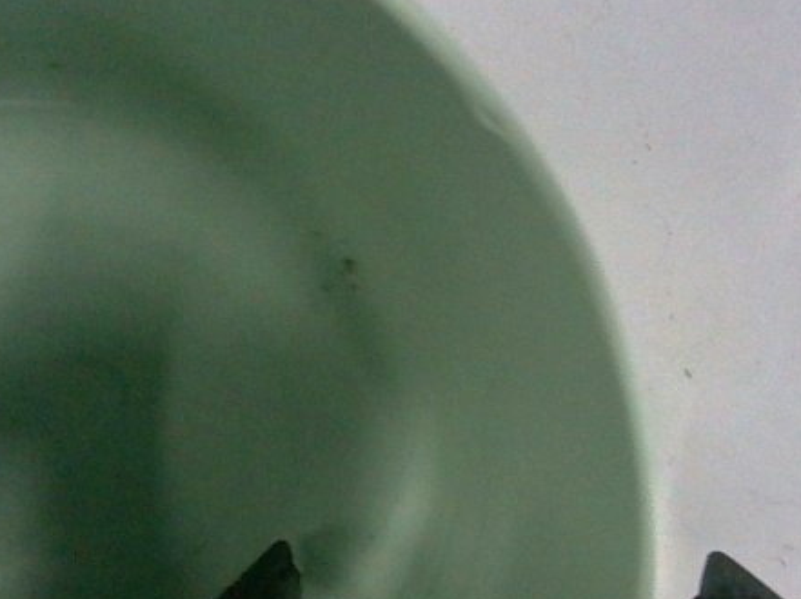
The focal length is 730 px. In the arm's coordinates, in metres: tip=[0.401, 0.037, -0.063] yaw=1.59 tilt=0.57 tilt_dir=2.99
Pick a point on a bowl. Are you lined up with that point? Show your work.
Bowl: at (197, 316)
Where the gripper would land: (493, 568)
Offset right in the picture ~ -0.043 m
Offset up in the picture ~ 0.035 m
Picture right, in the arm's axes = (cos(yaw), sin(yaw)) = (cos(1.59), sin(1.59)) = (-0.019, 1.000)
Picture up, in the arm's axes = (-sin(yaw), cos(yaw)) = (-1.000, -0.019)
Move = offset right * picture right + offset up * picture up = -0.043 * (-0.019, 1.000) + 0.035 * (-1.000, -0.019) = (-0.034, -0.044) m
Goal = tip + move = (0.401, 0.037) + (-0.034, -0.044) = (0.367, -0.007) m
Distance to move = sqrt((-0.034)**2 + (-0.044)**2) = 0.056 m
Lined up (within 0.02 m)? 0.056 >= 0.02, so no
